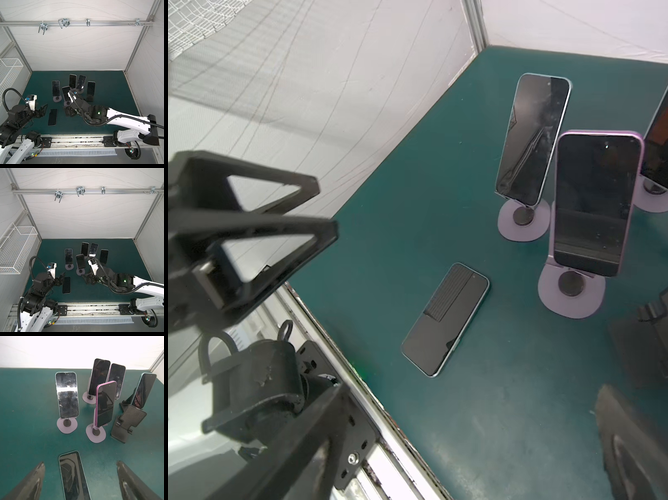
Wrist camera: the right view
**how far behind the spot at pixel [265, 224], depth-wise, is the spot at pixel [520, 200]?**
183 mm.

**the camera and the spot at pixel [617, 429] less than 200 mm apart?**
Yes.

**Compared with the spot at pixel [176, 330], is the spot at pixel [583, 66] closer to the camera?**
No.

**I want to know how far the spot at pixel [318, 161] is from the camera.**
619 mm.

